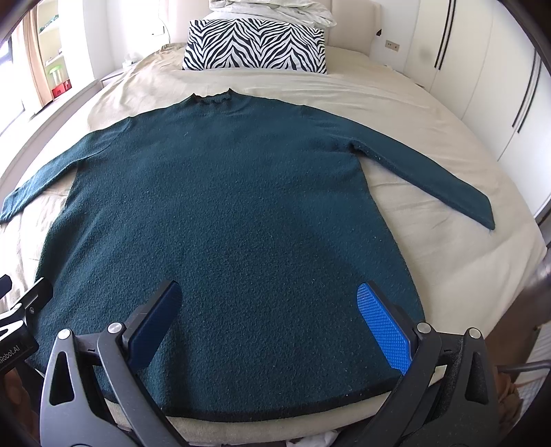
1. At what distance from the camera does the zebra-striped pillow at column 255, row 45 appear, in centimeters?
It's about 66.2 centimeters away.
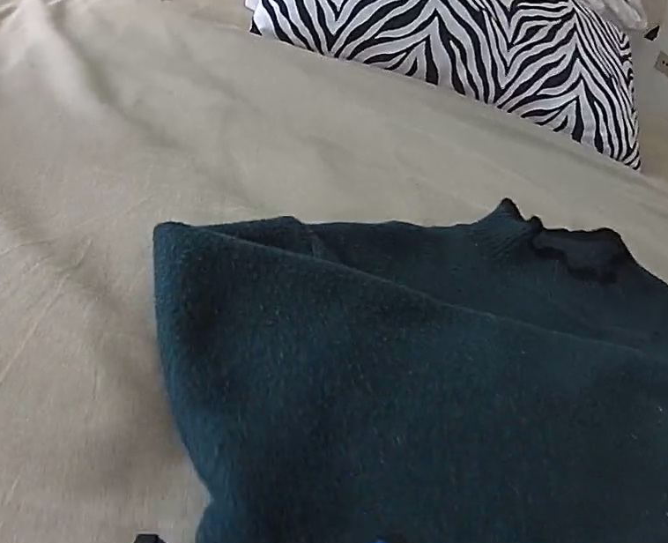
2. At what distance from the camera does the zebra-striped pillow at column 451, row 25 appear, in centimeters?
It's about 65.4 centimeters away.
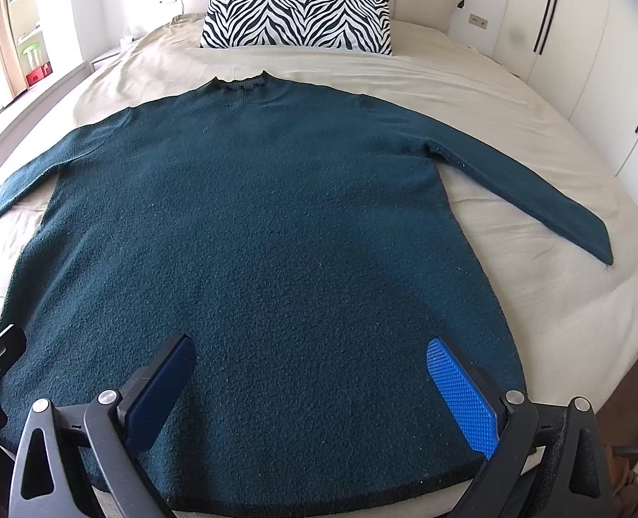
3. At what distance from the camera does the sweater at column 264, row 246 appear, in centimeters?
It's about 24.1 centimeters away.
